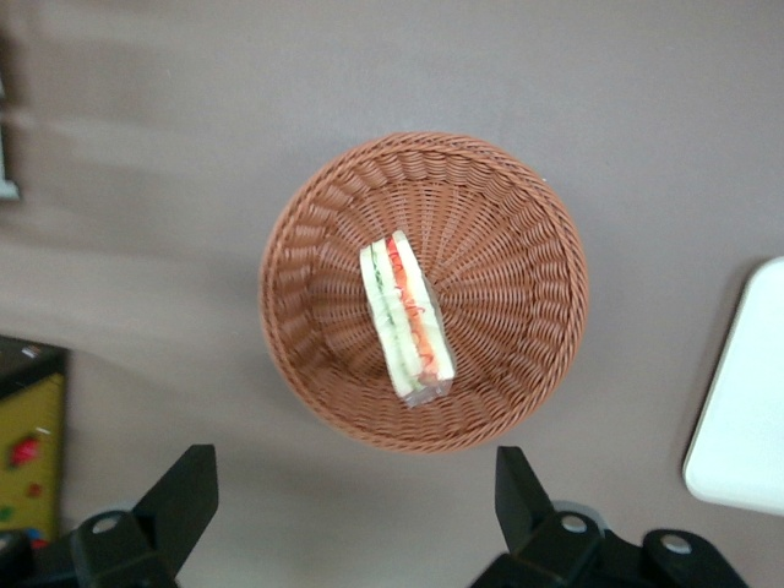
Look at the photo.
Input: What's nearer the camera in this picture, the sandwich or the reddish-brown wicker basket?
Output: sandwich
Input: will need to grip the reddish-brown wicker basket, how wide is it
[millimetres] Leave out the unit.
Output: 290
